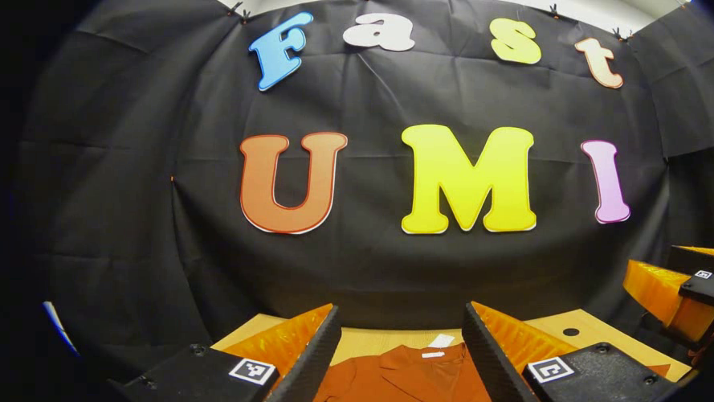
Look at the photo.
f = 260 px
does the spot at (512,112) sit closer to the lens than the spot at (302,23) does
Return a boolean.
True

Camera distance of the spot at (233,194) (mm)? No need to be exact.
687

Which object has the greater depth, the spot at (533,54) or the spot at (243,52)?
spot at (243,52)

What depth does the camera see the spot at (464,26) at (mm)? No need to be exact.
623

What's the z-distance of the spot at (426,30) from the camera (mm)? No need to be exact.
644

